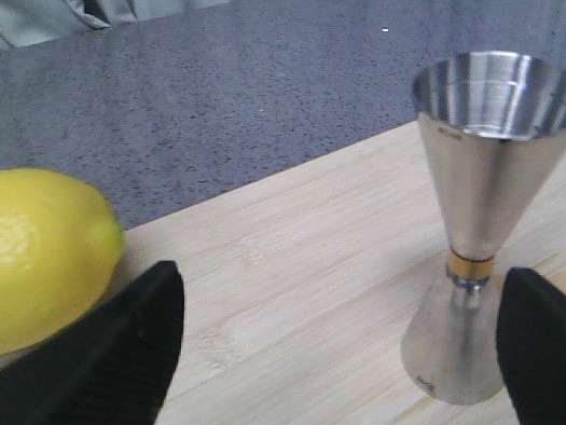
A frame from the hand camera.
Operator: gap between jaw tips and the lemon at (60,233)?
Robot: 12 cm
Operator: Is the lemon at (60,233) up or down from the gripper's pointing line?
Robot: down
